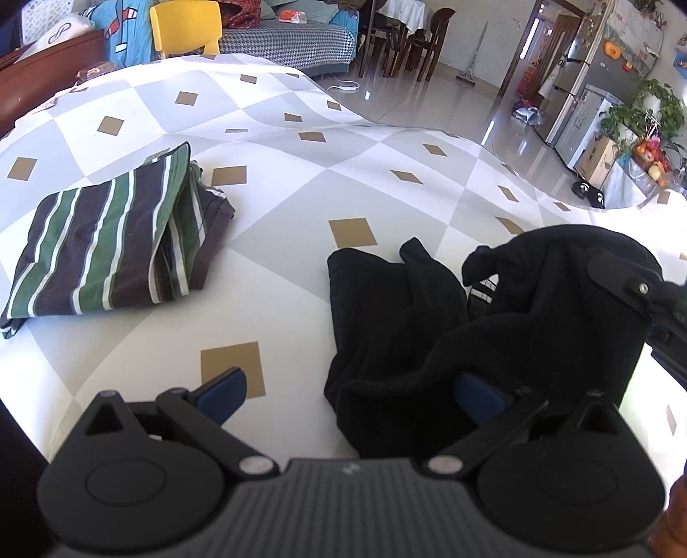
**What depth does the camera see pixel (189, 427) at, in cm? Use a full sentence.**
Pixel (189, 427) appears at a camera distance of 7.0 centimeters.

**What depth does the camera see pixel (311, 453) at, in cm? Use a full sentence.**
Pixel (311, 453) appears at a camera distance of 18.2 centimeters.

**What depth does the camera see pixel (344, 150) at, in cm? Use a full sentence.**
Pixel (344, 150) appears at a camera distance of 46.6 centimeters.

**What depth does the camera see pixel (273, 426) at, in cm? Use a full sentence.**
Pixel (273, 426) appears at a camera distance of 18.8 centimeters.

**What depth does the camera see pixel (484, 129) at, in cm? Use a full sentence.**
Pixel (484, 129) appears at a camera distance of 199.8 centimeters.

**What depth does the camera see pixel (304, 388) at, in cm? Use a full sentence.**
Pixel (304, 388) appears at a camera distance of 20.9 centimeters.

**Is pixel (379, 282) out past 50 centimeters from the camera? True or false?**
false

